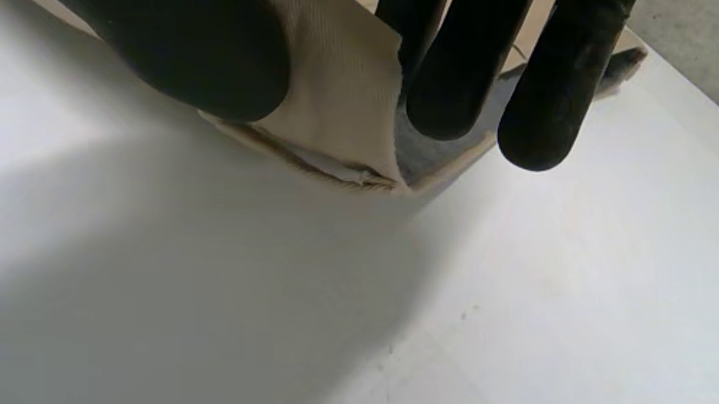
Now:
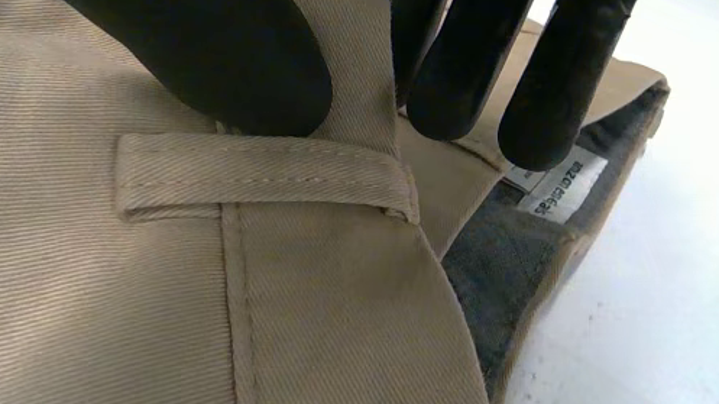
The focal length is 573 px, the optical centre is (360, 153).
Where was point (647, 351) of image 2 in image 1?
[506, 361]
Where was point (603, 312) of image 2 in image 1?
[478, 314]
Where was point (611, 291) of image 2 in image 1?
[490, 299]
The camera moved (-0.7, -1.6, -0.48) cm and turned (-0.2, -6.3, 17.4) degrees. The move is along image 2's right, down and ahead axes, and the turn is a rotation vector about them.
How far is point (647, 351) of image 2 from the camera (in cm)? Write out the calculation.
Same point in image 1: (506, 361)
Lens distortion: small
With the camera's turn undone = (506, 361) rotated by (0.2, 6.3, -17.4) degrees = (633, 302)
Shift in y = 302 - 351 = -49 px
Pixels from centre = 302 - 153 = 149 px
Depth = (focal length · move down - pixels from centre · move ahead) / shift = (573 · (-1.6) - 149 · (-0.48)) / (-49) = (-916.8 - (-71.52)) / (-49) = -845.28 / (-49) = 17.3 cm
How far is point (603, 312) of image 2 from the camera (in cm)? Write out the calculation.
Same point in image 1: (478, 314)
Lens distortion: small
With the camera's turn undone = (478, 314) rotated by (0.2, 6.3, -17.4) degrees = (589, 264)
Shift in y = 264 - 312 = -48 px
Pixels from centre = 264 - 153 = 111 px
Depth = (focal length · move down - pixels from centre · move ahead) / shift = (573 · (-1.6) - 111 · (-0.48)) / (-48) = (-916.8 - (-53.28)) / (-48) = -863.52 / (-48) = 18.0 cm
